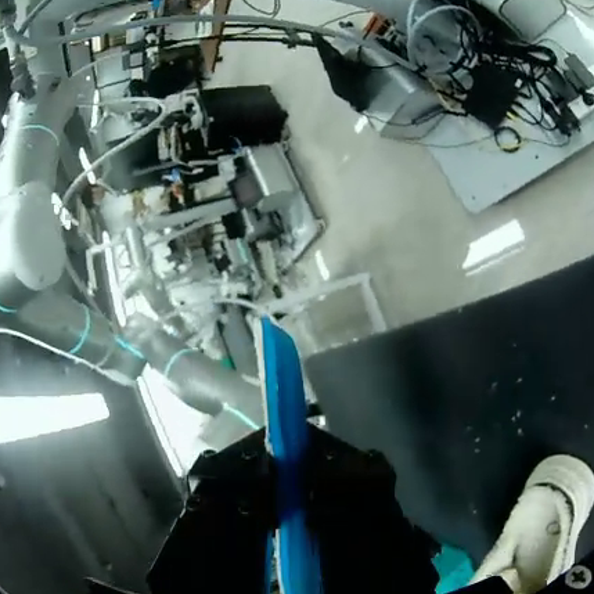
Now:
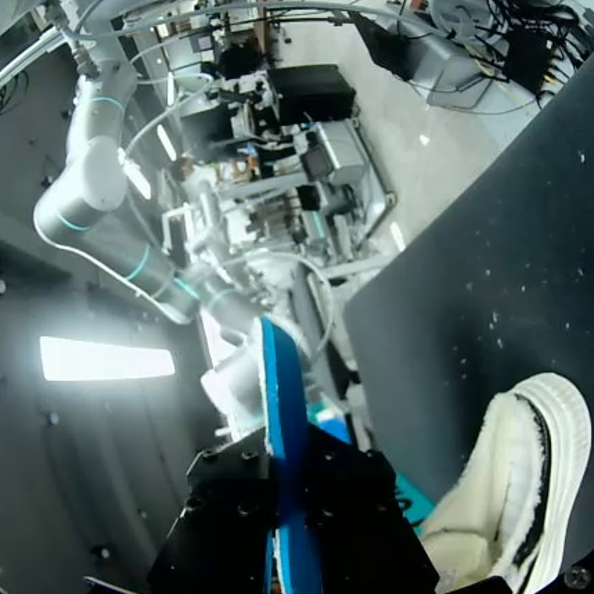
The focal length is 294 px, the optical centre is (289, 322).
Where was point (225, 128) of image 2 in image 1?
[152, 155]
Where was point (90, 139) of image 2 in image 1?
[21, 185]
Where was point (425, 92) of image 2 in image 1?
[380, 124]
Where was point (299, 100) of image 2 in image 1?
[230, 123]
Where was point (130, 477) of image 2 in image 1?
[84, 528]
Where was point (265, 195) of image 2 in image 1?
[189, 226]
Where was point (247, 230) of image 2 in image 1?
[167, 260]
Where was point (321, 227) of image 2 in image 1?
[244, 253]
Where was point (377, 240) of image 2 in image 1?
[304, 264]
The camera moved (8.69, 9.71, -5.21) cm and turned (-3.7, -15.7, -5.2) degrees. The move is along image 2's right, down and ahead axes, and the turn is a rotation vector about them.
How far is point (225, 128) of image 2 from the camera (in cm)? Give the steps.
Match in image 1: (152, 155)
Lens distortion: too large to triangulate
Estimated depth: about 176.2 cm
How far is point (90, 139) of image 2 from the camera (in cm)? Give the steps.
Match in image 1: (21, 185)
Lens distortion: too large to triangulate
Estimated depth: about 34.1 cm
